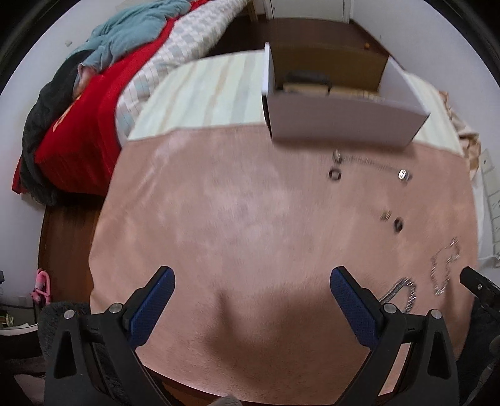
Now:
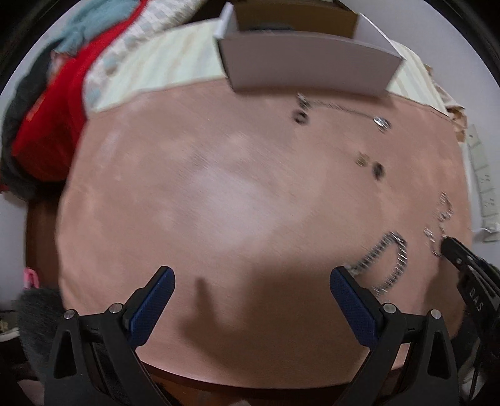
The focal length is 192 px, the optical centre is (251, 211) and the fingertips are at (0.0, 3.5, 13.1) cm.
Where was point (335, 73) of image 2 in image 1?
[367, 130]
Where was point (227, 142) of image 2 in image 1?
[267, 194]
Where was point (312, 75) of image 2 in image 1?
[347, 132]
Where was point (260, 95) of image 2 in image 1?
[298, 148]
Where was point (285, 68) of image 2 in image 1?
[323, 125]
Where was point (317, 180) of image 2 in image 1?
[346, 235]
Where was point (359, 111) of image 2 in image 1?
[386, 165]
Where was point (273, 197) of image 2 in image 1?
[307, 249]
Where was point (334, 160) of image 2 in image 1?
[361, 216]
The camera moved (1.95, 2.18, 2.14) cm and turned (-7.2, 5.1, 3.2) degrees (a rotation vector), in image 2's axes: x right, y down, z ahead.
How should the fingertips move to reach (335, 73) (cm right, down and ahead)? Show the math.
In image 1: (367, 130)
Lens distortion: too large to triangulate
Depth by eye ≈ 13.8 cm
Right of the camera ≈ 8.2 cm
Down from the camera ≈ -13.5 cm
From the fingertips = (right, down, depth) - fingertips = (8.2, -13.5, 13.8) - (0.0, 3.5, 13.1) = (8.2, -17.0, 0.7) cm
Is that point where the fingertips would close? no
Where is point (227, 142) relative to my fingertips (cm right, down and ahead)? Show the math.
In image 1: (267, 194)
Lens distortion: too large to triangulate
Depth by eye ≈ 16.2 cm
Right of the camera ≈ -2.1 cm
Down from the camera ≈ -6.2 cm
From the fingertips = (right, down, depth) - fingertips = (-2.1, -6.2, 16.2) - (0.0, 3.5, 13.1) = (-2.1, -9.7, 3.1) cm
Is that point where the fingertips would close? no
